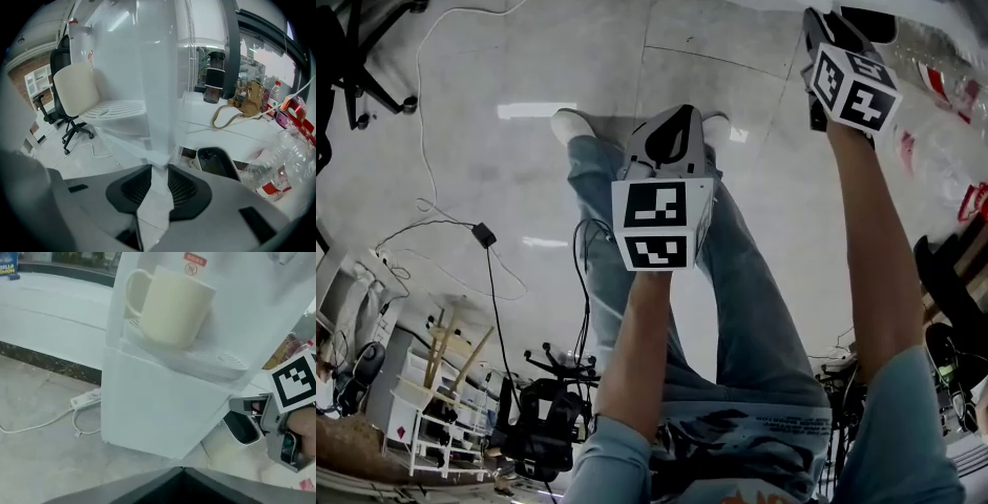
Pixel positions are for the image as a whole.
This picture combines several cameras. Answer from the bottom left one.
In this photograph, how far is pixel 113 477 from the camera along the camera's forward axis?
438mm

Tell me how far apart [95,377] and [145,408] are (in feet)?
1.423

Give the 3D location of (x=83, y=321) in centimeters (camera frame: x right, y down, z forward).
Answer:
(-28.5, -21.7, 54.9)

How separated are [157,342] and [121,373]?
0.132 m

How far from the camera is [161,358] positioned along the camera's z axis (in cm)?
26.7

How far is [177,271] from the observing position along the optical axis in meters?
0.214

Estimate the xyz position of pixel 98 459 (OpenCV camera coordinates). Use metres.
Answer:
(-0.216, 0.281, 0.472)

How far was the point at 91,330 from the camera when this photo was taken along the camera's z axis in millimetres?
568

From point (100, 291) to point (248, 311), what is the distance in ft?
2.058

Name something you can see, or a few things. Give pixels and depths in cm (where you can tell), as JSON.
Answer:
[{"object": "power strip", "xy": [87, 399], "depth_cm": 61.3}, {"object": "water dispenser", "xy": [193, 320]}, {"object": "cup", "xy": [164, 305], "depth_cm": 17.6}, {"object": "white ledge", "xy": [56, 291]}]

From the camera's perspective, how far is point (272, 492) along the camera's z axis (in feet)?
0.165

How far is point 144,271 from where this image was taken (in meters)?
0.176

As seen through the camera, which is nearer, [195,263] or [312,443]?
[312,443]

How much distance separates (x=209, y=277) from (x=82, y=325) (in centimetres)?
50.8

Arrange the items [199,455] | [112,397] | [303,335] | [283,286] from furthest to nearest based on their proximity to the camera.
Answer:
1. [303,335]
2. [199,455]
3. [112,397]
4. [283,286]

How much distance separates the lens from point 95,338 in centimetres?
58.5

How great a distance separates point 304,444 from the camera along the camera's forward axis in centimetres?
12.9

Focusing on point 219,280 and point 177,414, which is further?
point 177,414
